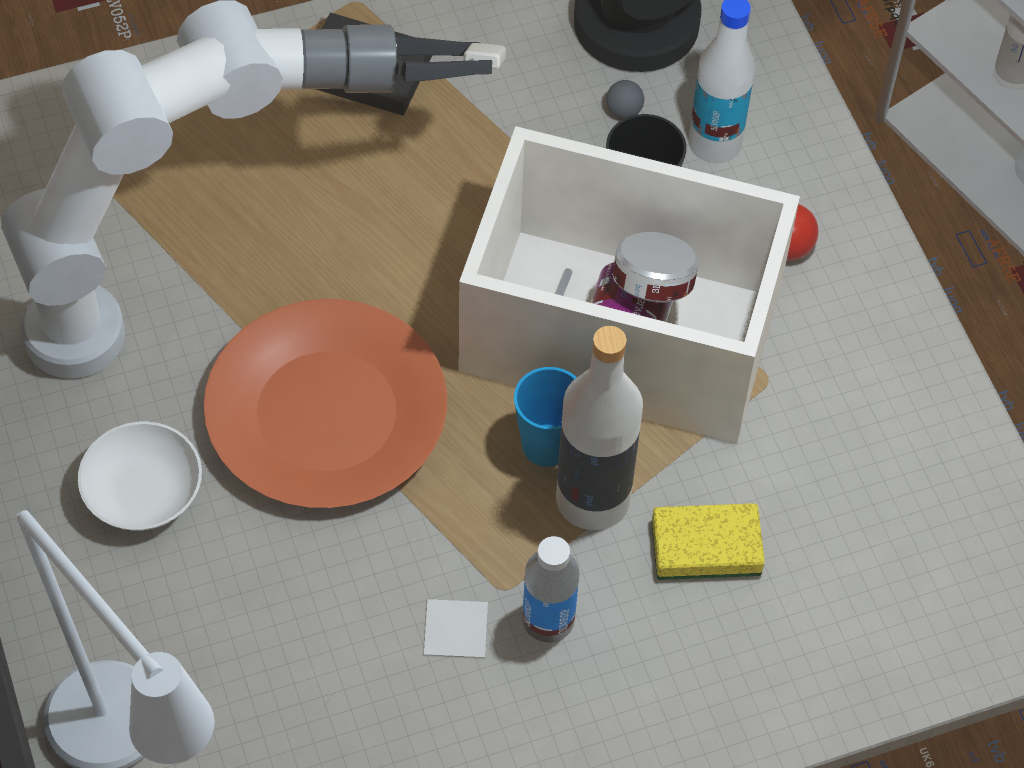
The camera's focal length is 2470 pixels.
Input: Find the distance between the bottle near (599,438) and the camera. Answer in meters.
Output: That's 2.33 meters.
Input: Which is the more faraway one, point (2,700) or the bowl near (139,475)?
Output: The bowl near (139,475) is more distant.
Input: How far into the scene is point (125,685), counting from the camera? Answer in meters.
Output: Depth: 2.37 meters.
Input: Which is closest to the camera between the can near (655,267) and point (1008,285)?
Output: The can near (655,267) is nearer.
